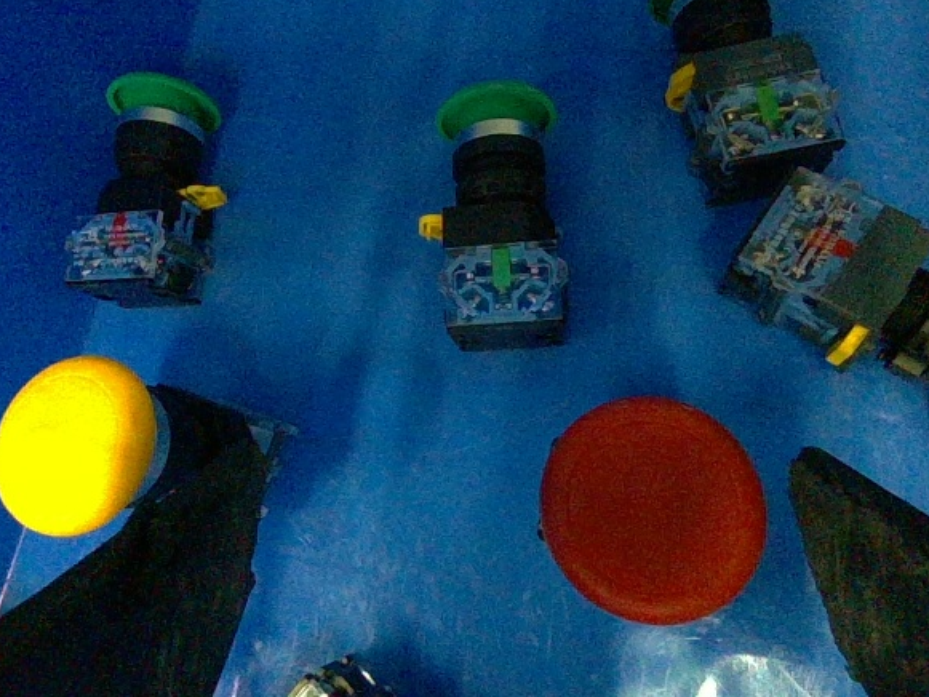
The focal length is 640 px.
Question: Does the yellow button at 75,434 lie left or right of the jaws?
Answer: From what I can see, left.

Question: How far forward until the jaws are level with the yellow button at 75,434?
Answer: 25 mm or so.

